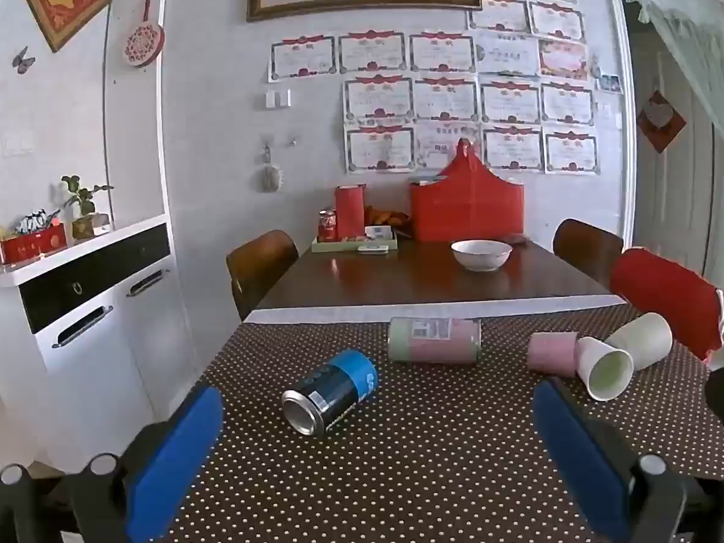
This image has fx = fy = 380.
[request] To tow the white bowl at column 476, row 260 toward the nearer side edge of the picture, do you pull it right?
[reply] yes
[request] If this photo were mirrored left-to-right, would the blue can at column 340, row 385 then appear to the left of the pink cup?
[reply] no
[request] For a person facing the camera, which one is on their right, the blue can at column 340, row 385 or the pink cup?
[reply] the blue can
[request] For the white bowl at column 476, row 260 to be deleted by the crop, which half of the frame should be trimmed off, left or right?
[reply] right
